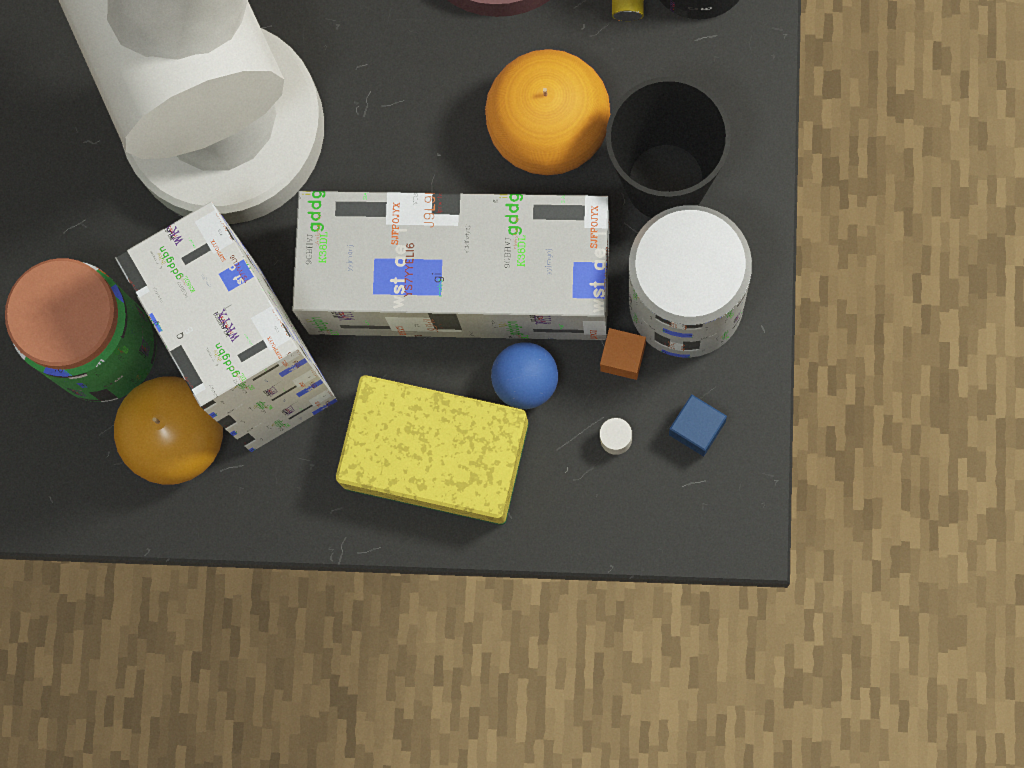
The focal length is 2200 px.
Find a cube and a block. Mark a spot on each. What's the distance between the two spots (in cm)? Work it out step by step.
Cube: at (697, 425), depth ≈ 138.7 cm
Block: at (623, 354), depth ≈ 140.0 cm
Offset across the image ≈ 6.4 cm
Depth offset = 140.0 − 138.7 = 1.3 cm
Total distance = √(offset across the image² + depth offset²) = √(6.4² + 1.3²) = 6.5 cm
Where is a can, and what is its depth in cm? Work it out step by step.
Pixel: (688, 280)
Opposite edges: (629, 281), (749, 281)
Size in the image = 749 − 629 = 120 px
Actual size ≈ 7.2 cm
Distance = focal length × actual size / size in the image = 2200 × 7.2 / 120 = 132.0 cm
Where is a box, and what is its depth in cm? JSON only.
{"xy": [225, 328], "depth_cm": 126.5}
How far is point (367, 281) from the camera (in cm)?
136.7
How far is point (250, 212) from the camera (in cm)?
143.4
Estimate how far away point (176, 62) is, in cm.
122.8
